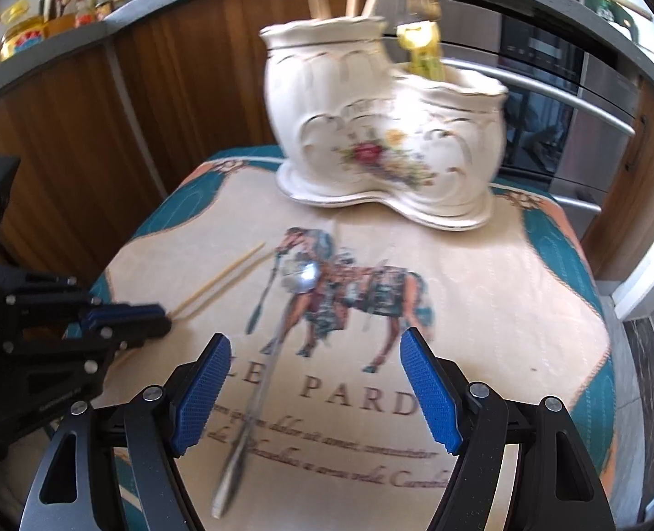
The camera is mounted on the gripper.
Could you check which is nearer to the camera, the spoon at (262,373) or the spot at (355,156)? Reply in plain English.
The spoon at (262,373) is the nearer one.
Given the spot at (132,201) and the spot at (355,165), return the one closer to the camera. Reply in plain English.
The spot at (355,165) is closest.
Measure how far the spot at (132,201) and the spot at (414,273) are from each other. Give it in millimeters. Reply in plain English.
Around 561 millimetres.
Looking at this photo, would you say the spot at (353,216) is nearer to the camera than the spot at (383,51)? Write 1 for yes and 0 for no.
0
